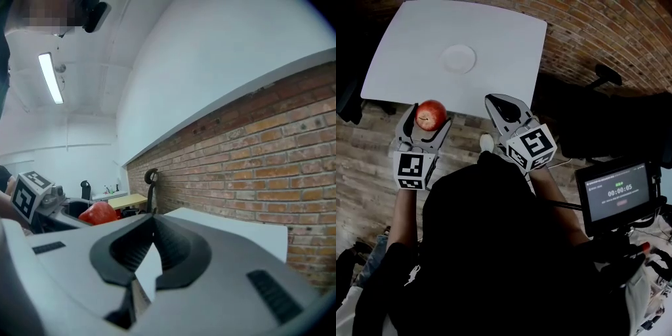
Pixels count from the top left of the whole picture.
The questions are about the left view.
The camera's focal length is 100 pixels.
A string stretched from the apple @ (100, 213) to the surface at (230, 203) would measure 2ft.
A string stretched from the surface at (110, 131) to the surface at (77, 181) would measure 5ft.
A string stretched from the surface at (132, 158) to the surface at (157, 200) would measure 3ft.
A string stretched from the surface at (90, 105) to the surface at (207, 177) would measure 11ft.
